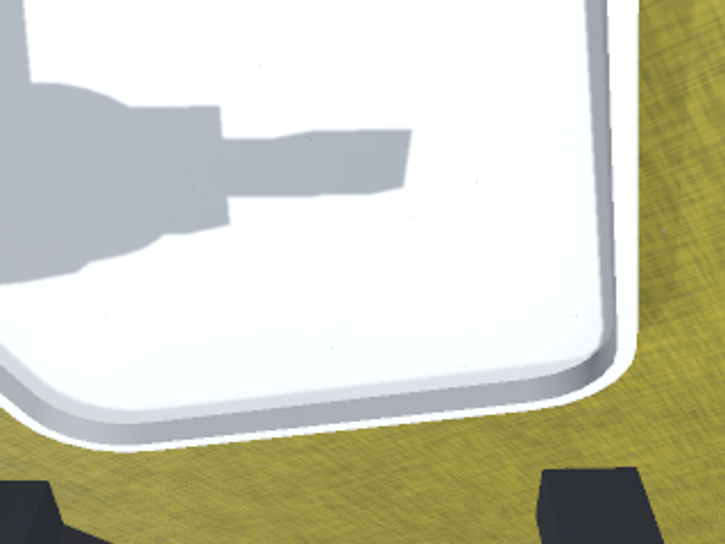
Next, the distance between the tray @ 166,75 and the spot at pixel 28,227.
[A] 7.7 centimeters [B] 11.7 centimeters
[A] 7.7 centimeters

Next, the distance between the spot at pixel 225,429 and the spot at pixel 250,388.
2.5 centimeters.

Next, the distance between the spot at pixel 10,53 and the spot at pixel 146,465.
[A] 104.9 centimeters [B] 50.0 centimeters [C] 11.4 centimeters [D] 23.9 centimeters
[D] 23.9 centimeters

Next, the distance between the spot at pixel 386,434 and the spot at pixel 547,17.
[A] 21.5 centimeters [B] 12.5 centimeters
[A] 21.5 centimeters

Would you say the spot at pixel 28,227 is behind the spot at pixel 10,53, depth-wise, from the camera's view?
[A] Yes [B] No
[A] Yes

